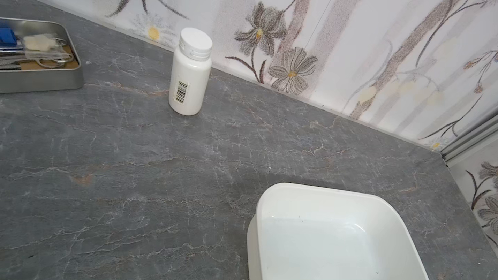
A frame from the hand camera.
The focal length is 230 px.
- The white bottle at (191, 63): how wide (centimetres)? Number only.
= 4.9
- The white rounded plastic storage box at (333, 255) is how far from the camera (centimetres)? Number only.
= 34.2
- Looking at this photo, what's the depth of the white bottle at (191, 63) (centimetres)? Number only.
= 30.3
